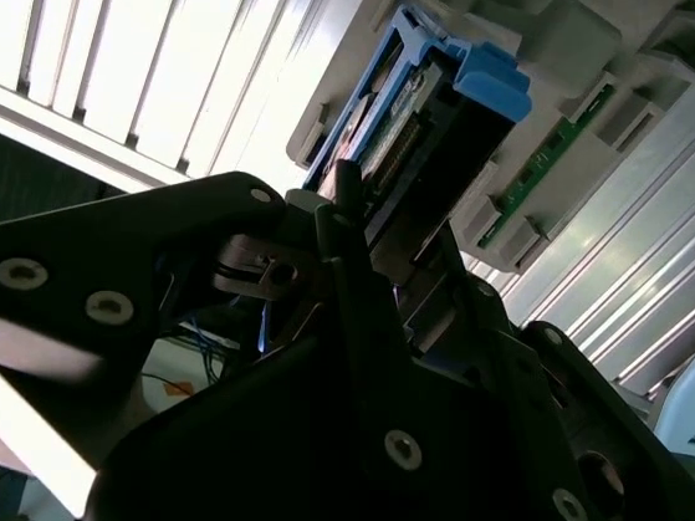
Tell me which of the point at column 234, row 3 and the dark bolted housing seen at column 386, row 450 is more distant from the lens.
the point at column 234, row 3
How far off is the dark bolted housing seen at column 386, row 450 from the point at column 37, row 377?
1.9 inches
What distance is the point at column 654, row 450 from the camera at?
3.8 inches
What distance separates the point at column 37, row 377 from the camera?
2.7 inches
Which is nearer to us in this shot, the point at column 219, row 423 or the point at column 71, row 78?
the point at column 219, row 423
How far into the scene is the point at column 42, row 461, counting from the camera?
2.7 inches
